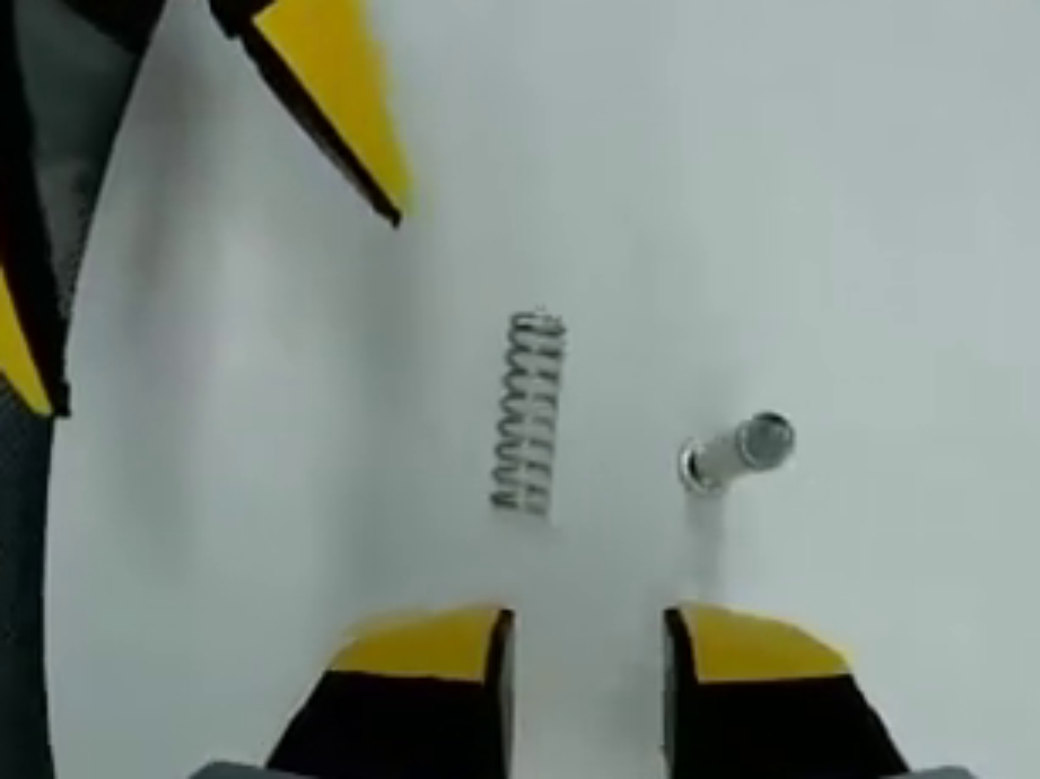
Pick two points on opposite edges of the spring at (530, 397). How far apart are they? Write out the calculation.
Physical size ≈ 5.5 cm
Edges: (519, 510), (540, 312)
Size in pixels = sqrt((540 - 519)^2 + (510 - 312)^2) = 199 px
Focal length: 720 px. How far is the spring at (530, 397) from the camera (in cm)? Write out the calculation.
Depth = focal length * physical size / size in pixels = 720 * 5.5 / 199 = 19.9 cm
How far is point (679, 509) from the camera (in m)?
0.19
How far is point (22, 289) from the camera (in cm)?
10.5
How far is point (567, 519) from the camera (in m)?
0.18
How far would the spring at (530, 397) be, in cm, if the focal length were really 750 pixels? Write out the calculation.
Depth = focal length * physical size / size in pixels = 750 * 5.5 / 199 = 20.7 cm
